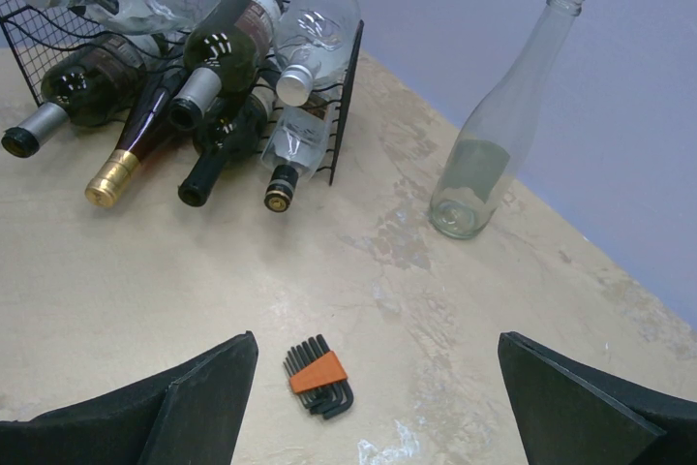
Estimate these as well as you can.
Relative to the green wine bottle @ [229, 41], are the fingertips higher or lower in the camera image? Lower.
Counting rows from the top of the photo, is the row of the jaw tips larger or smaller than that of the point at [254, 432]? Smaller.
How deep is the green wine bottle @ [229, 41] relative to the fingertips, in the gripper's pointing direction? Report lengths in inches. Roughly 14.7 inches.
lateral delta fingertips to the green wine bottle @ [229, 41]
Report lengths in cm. 15.2 centimeters left.
